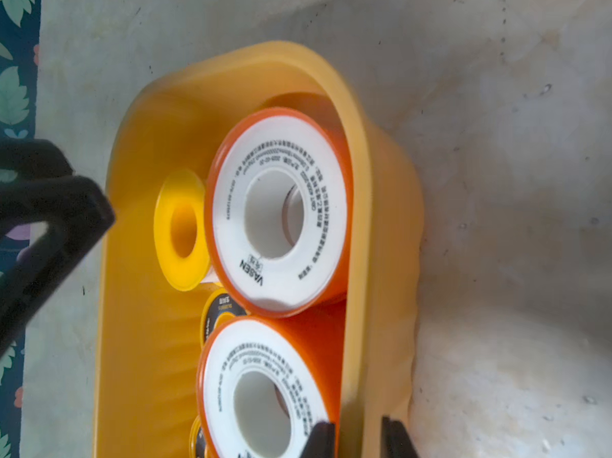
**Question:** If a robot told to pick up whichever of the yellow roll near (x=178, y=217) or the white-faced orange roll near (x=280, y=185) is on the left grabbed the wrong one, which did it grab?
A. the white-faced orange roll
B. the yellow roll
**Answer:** A

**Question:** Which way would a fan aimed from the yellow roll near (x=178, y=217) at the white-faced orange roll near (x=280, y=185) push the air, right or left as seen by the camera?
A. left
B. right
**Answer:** B

